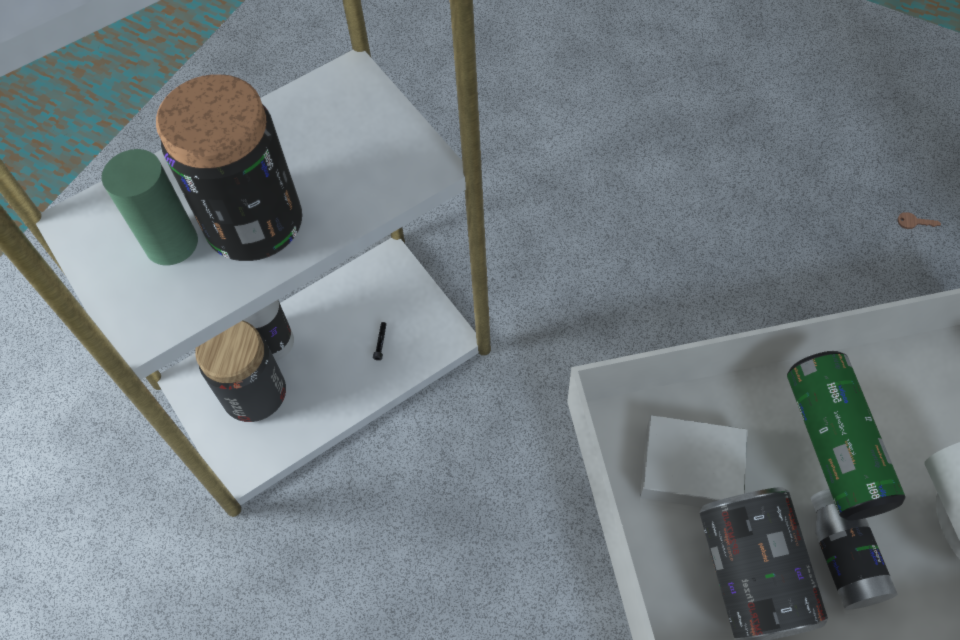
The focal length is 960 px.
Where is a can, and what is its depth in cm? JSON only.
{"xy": [763, 565], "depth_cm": 74.4}
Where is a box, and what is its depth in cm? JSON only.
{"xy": [692, 461], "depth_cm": 84.7}
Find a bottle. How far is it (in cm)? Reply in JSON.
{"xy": [851, 556], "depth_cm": 78.8}
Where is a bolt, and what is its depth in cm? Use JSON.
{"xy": [380, 342], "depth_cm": 92.4}
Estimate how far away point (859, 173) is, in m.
1.03
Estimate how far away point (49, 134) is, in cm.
208.8
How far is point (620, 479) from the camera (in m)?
0.87
